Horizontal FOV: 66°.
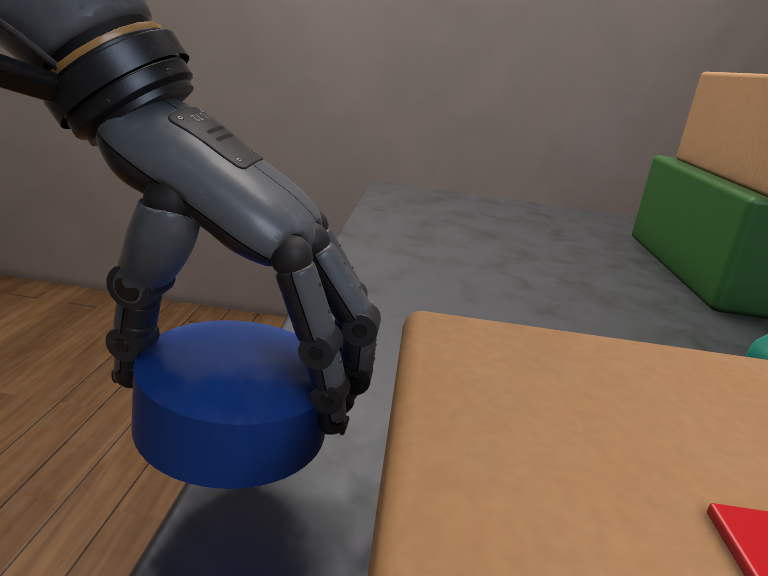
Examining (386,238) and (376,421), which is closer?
(376,421)

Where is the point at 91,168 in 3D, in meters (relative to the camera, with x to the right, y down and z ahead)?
(-1.034, -0.422, 2.079)

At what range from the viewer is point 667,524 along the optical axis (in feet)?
0.52

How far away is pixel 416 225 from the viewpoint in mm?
908

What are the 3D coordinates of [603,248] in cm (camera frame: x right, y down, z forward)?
(34.0, -6.1, 91.2)

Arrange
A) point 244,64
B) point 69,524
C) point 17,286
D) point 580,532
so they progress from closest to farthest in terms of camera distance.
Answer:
point 580,532, point 69,524, point 244,64, point 17,286

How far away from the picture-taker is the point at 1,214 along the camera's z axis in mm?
2175

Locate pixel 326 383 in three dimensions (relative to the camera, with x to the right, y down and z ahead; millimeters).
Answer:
(-27, 45, 275)

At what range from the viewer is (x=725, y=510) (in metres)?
0.16

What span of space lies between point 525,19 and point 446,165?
0.49 m

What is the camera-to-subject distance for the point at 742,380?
0.24 m

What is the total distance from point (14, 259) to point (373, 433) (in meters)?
2.32

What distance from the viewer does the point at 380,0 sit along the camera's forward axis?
1.80 metres

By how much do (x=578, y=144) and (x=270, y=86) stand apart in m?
1.02

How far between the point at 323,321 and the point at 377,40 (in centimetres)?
176.3

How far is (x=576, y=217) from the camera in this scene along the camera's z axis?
1.09 metres

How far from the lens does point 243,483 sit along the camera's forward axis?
27.3cm

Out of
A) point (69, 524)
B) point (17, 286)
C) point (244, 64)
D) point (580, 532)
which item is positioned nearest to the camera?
point (580, 532)

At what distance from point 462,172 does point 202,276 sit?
1.02 m

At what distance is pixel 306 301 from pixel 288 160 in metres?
1.82

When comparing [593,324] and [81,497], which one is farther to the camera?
[81,497]

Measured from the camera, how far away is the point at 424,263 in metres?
0.74

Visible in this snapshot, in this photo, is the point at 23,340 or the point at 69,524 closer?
the point at 69,524
